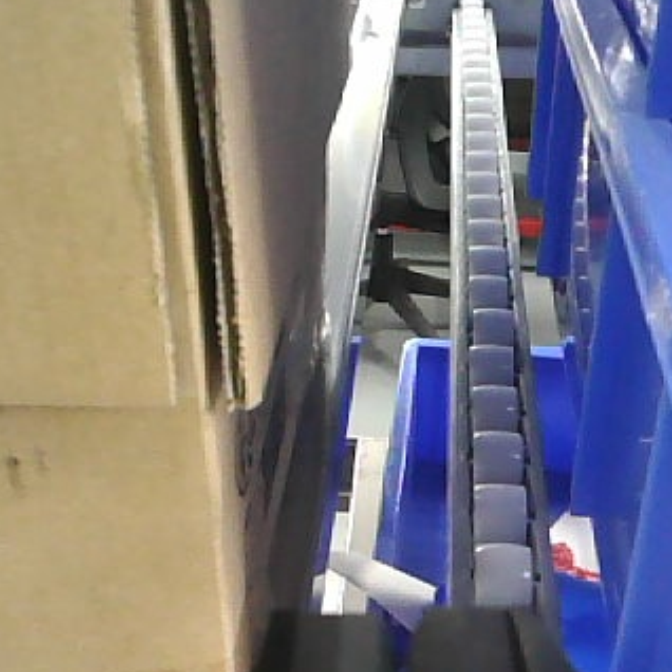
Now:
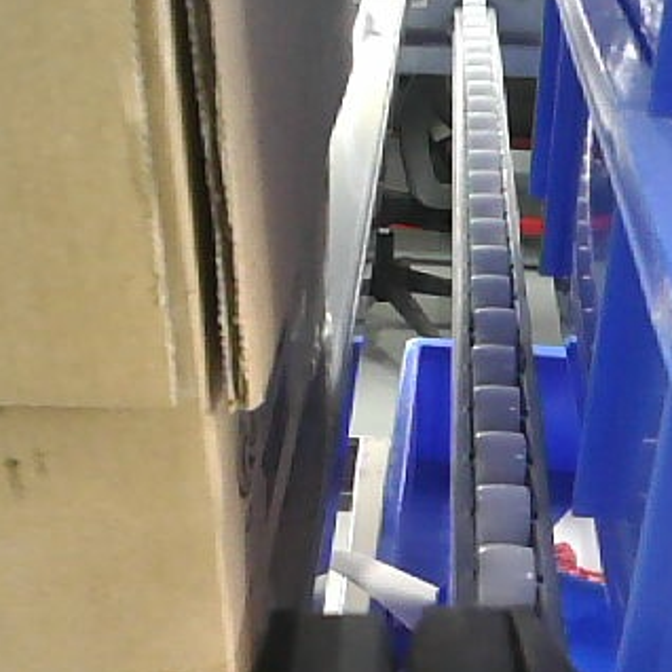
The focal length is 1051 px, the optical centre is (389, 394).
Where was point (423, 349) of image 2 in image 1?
[421, 350]
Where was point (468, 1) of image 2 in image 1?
[466, 2]
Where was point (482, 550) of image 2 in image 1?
[480, 549]
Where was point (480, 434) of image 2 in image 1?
[478, 434]
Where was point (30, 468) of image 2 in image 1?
[30, 467]
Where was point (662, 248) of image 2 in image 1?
[657, 248]
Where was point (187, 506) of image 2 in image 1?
[185, 504]
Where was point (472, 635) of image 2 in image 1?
on the gripper
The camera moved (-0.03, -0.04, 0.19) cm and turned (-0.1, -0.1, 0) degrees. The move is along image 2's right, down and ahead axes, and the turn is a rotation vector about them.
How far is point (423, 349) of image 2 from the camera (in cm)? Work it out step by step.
Same point in image 1: (421, 350)
Lens distortion: small
Without the rotation = (421, 350) rotated by (0.1, 0.1, 0) degrees = (423, 348)
Parallax in y = 348 - 349 = -1 px, too small to triangulate
Depth ≈ 116.0 cm
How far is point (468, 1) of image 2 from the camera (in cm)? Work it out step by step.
Same point in image 1: (466, 2)
Lens distortion: small
Without the rotation = (466, 2) rotated by (0.1, 0.1, 0) degrees = (468, 0)
Parallax in y = 0 - 1 = -1 px, too small to triangulate
Depth ≈ 104.5 cm
